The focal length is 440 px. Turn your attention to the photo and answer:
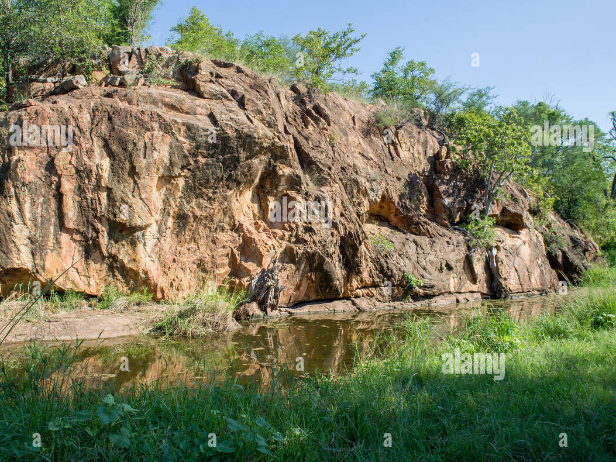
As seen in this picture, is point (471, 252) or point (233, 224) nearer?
point (233, 224)

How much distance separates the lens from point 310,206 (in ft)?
42.3

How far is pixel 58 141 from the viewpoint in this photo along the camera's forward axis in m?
9.90

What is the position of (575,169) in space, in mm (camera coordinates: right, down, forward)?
(13998, -3197, 23529)

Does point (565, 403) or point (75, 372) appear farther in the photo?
point (75, 372)

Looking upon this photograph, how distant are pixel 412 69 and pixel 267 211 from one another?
12.8 meters

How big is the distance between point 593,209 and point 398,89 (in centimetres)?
1183

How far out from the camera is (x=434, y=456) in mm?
3347

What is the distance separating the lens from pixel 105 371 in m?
6.51

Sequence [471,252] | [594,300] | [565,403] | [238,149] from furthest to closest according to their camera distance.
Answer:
[471,252] > [238,149] > [594,300] > [565,403]

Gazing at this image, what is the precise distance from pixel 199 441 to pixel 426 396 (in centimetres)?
245

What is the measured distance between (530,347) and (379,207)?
389 inches

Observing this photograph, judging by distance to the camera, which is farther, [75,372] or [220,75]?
[220,75]

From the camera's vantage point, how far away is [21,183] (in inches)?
372

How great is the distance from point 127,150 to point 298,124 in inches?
237

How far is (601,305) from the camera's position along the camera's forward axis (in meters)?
7.94

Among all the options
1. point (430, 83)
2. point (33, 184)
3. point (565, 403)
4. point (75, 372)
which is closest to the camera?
point (565, 403)

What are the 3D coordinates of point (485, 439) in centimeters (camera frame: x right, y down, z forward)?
(144, 170, 360)

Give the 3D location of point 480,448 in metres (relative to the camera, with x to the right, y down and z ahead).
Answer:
(1.33, 1.67, 3.40)

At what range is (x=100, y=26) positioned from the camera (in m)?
13.0

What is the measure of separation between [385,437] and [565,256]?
19439 mm

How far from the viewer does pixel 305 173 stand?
535 inches

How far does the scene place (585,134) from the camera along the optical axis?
3176 cm
